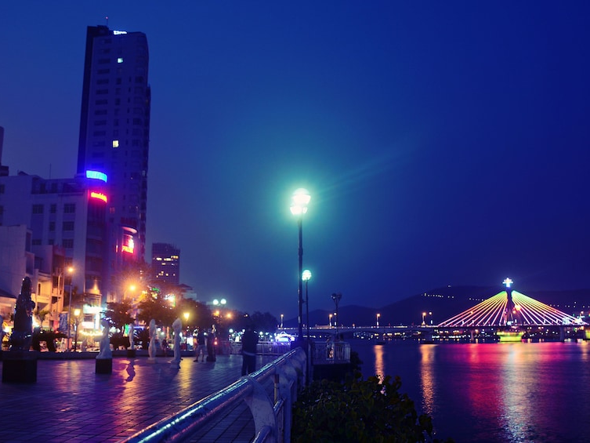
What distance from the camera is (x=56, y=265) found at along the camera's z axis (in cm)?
6908

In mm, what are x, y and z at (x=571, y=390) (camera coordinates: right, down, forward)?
(22352, 13710, 51561)

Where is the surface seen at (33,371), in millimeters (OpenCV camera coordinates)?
(-6761, 3868, 15736)

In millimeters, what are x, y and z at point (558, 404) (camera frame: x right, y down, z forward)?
(17603, 12289, 42618)

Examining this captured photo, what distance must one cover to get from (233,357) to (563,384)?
108ft

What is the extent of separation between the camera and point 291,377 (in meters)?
6.79

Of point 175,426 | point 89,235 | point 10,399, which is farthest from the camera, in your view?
point 89,235

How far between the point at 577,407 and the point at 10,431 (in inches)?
1646

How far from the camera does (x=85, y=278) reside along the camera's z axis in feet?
252

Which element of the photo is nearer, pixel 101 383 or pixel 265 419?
pixel 265 419

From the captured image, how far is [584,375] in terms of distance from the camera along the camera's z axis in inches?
2662

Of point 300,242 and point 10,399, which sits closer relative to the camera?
point 10,399

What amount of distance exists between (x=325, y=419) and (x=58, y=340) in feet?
140

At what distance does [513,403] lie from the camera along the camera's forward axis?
43196 mm

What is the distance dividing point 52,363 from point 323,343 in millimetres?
14919

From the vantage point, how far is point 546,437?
30.7m

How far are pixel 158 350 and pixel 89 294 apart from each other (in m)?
37.1

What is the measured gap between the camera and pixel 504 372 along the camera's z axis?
7149cm

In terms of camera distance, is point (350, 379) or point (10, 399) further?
point (10, 399)

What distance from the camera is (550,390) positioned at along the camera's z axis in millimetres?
50962

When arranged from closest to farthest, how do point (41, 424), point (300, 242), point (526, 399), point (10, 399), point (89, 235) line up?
point (41, 424) → point (10, 399) → point (300, 242) → point (526, 399) → point (89, 235)

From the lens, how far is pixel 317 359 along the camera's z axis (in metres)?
35.1

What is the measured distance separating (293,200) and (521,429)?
65.3ft
